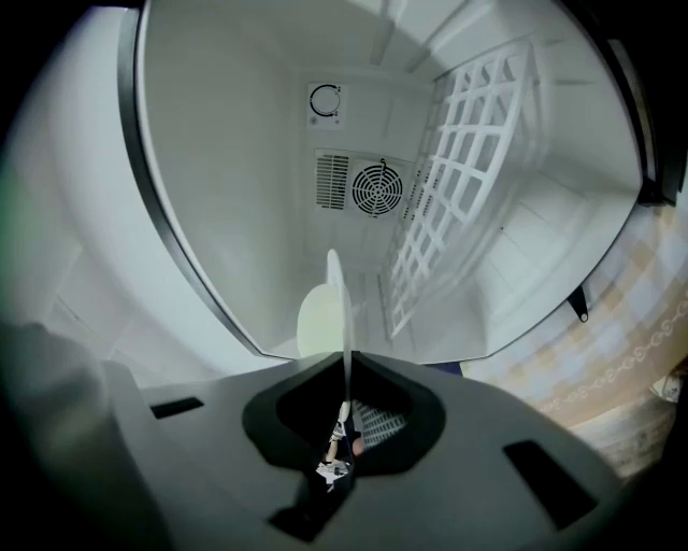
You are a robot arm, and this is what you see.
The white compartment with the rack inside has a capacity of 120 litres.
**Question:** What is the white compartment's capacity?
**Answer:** 120 litres

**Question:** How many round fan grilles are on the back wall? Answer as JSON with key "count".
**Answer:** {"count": 1}

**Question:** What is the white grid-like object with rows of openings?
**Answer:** It is a white slatted rack or shelf.

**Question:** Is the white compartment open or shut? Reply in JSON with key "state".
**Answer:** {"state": "open"}

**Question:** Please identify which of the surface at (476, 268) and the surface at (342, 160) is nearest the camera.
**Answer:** the surface at (342, 160)

